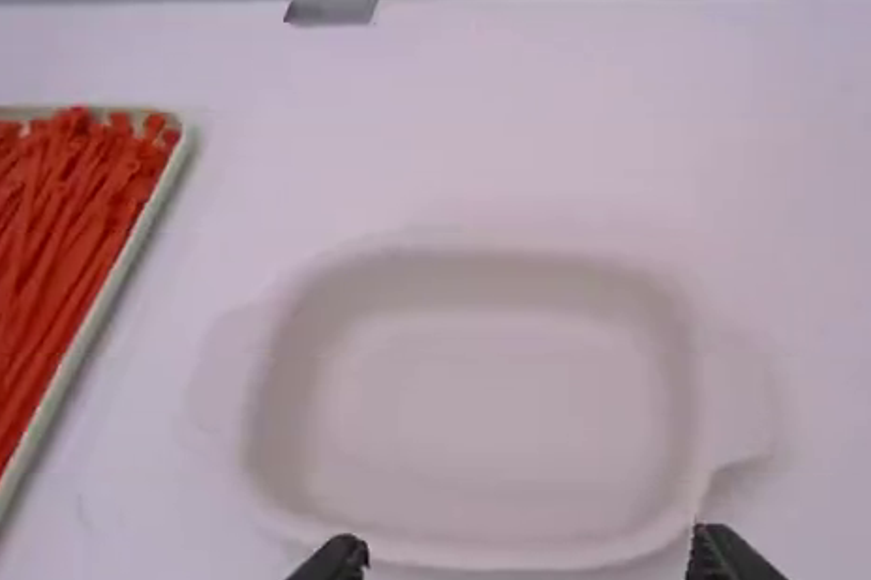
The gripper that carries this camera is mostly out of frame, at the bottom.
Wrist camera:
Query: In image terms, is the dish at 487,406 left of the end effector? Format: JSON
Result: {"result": true}
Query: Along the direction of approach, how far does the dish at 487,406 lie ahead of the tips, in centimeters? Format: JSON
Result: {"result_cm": 20.7}
